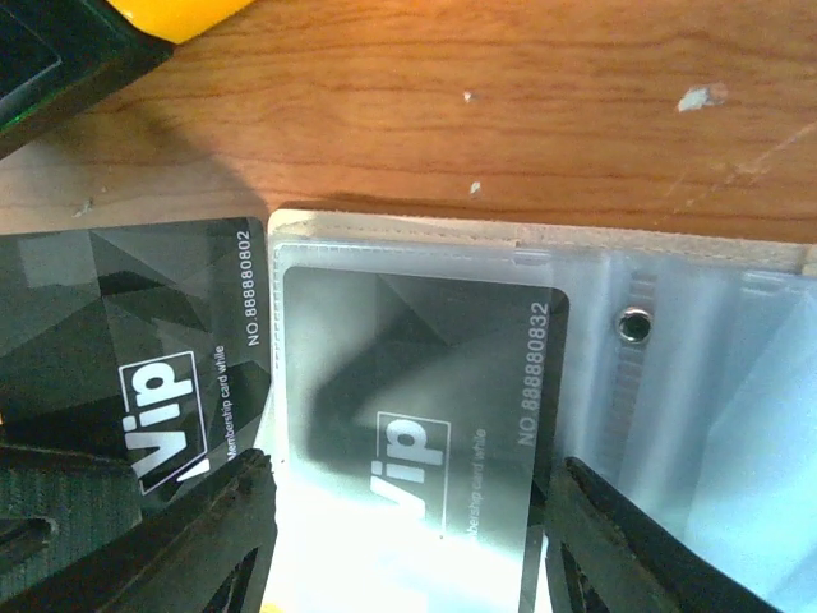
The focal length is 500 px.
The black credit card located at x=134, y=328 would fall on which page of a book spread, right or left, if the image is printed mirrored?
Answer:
right
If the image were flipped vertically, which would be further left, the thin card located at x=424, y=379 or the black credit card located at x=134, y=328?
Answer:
the black credit card
